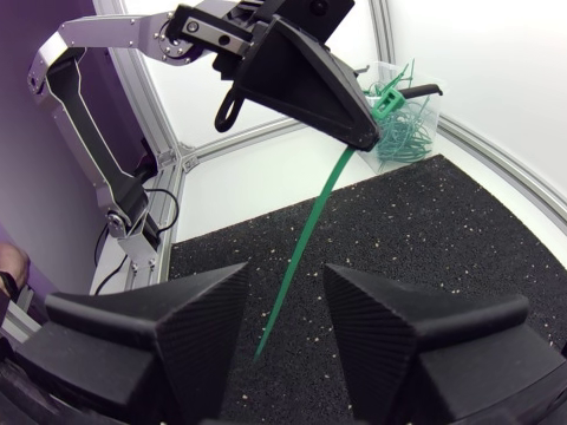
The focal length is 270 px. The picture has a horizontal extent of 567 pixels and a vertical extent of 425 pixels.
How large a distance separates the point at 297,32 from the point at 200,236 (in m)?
0.434

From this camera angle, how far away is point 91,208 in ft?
4.674

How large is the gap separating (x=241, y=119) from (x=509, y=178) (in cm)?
71.7

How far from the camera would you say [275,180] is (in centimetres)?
59.5

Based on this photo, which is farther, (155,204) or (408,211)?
(155,204)

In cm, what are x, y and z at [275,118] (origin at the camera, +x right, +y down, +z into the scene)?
(-2.4, -28.4, 78.0)

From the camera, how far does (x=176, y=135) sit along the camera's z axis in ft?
2.415

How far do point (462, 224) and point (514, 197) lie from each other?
0.525 ft

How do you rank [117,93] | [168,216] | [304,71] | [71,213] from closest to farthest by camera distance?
[304,71]
[168,216]
[71,213]
[117,93]

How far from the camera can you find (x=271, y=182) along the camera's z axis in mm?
593

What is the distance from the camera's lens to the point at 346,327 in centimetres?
8.3

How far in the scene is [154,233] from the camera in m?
0.460

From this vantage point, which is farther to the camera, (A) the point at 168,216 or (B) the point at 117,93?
(B) the point at 117,93

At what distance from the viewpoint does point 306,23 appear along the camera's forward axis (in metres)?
0.150

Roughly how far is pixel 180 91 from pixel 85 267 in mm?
1225

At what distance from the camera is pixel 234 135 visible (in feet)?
2.534

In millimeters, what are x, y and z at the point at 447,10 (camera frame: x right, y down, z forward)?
(370, -455, 391)

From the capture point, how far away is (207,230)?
0.521m

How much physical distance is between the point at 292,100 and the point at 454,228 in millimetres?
358

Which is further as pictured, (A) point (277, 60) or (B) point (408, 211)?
(B) point (408, 211)

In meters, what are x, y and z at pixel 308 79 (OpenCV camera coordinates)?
(0.012, -0.064, 0.118)

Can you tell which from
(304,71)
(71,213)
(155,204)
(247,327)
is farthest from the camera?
(71,213)

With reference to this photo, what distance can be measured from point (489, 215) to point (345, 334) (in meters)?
0.414
